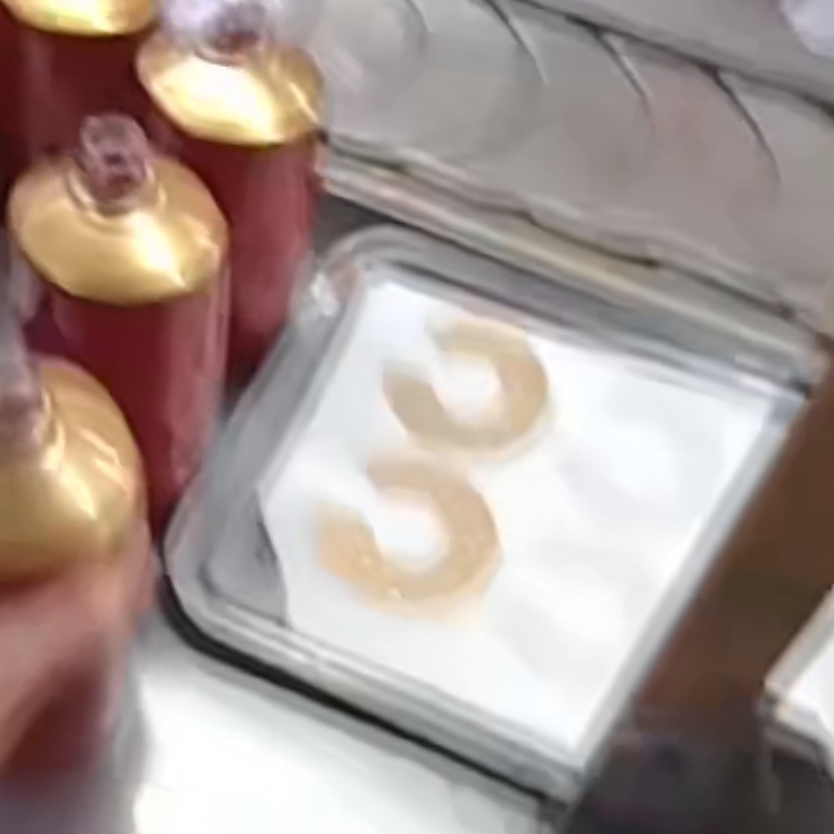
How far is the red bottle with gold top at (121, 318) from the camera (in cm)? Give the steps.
Edge pixels: (17, 178), (206, 452)
Actual size ~ 14.0 cm
Size in pixels = sqrt((206 - 17)**2 + (452 - 178)**2) = 333 px
Focal length ~ 1280 px
Distance from the camera = focal length * actual size / size in pixels = 1280 * 14.0 / 333 = 53.8 cm
